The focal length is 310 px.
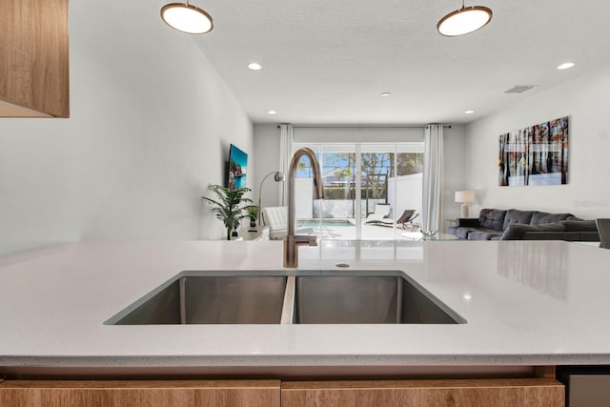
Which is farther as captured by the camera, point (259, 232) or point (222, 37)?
point (259, 232)

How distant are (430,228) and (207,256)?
617cm

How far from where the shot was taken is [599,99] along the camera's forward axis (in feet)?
12.1

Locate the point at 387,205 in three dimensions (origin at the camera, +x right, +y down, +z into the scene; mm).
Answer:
(1812, 42, 6770)

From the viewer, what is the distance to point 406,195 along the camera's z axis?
6801mm

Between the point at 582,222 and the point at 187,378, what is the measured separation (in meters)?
4.18

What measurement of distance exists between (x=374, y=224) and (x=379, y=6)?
4943 millimetres

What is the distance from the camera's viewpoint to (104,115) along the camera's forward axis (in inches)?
68.4

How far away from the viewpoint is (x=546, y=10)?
2.48m

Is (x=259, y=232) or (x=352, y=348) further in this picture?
(x=259, y=232)

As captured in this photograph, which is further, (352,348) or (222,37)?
(222,37)

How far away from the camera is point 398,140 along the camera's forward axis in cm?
673

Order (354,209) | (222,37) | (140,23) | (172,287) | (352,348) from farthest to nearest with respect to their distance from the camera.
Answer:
1. (354,209)
2. (222,37)
3. (140,23)
4. (172,287)
5. (352,348)

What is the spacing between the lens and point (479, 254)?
1.20 m

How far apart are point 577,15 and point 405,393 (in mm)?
3495

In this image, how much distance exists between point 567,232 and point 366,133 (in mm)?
4217

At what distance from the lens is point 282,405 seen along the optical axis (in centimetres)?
48

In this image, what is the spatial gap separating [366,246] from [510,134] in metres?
5.20

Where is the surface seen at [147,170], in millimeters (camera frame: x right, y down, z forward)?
(-1110, -235, 2168)

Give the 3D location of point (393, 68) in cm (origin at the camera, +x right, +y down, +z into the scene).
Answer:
(104, -160, 364)

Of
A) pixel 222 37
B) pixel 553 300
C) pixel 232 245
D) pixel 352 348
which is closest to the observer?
pixel 352 348

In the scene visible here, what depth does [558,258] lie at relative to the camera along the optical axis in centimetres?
114

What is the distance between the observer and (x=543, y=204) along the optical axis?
15.0 feet
